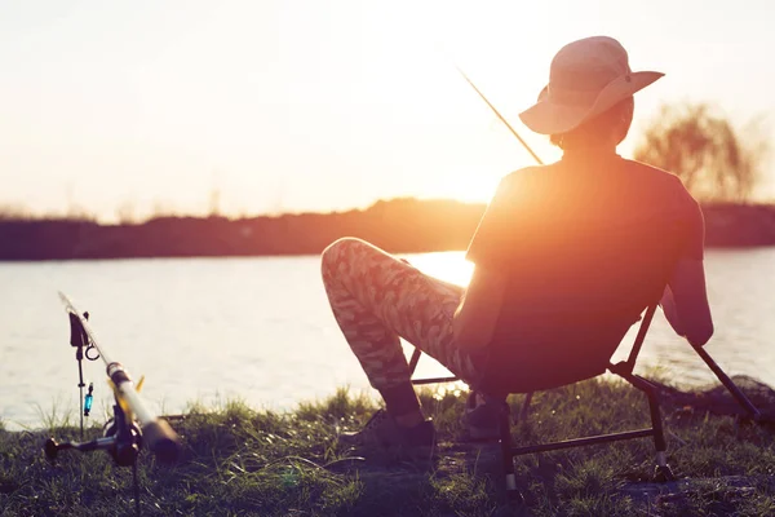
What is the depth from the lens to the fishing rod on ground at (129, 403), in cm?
139.6
